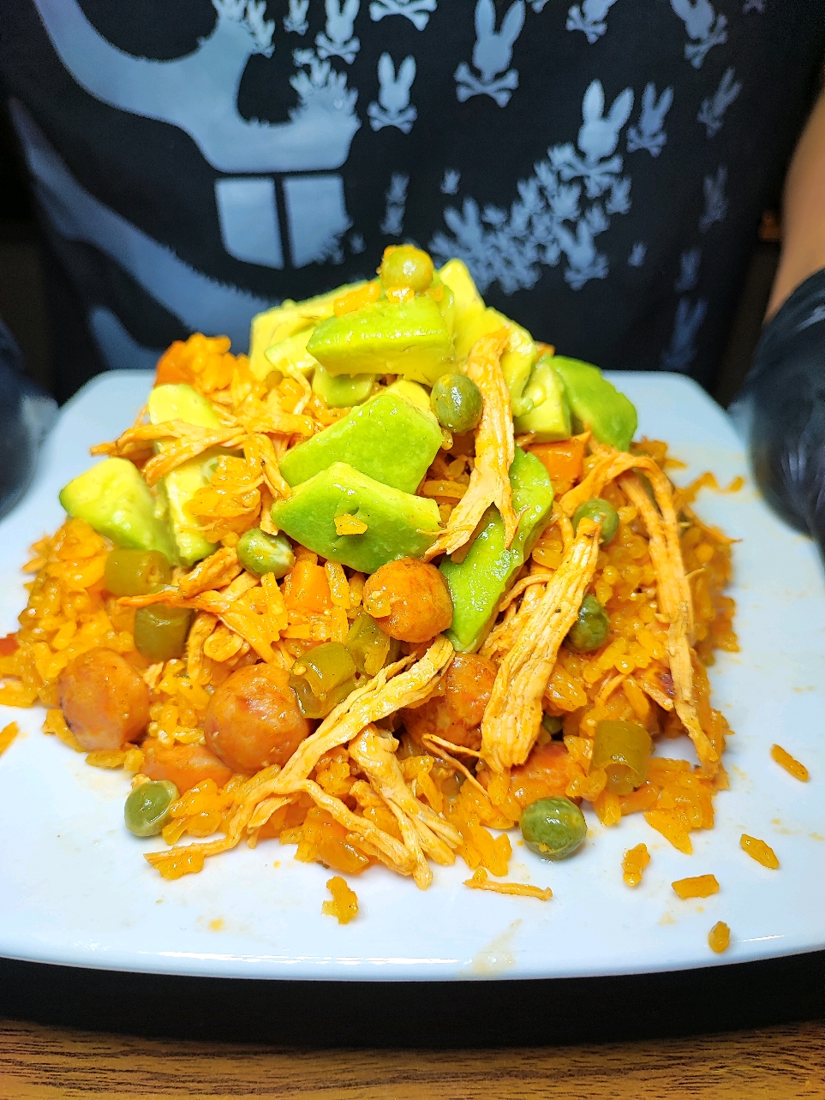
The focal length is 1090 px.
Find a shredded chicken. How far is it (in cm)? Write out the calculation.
Pixel: (537, 658)
Edges: (491, 766), (592, 522)
Size in the image = sqrt((592 - 491)^2 + (766 - 522)^2) = 264 px
Actual size: about 4.4 cm
Distance from the camera = focal length * actual size / size in the image = 1090 * 4.4 / 264 = 18.2 cm
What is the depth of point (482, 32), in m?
0.25
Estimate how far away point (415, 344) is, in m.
0.18
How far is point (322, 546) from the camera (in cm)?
18.3
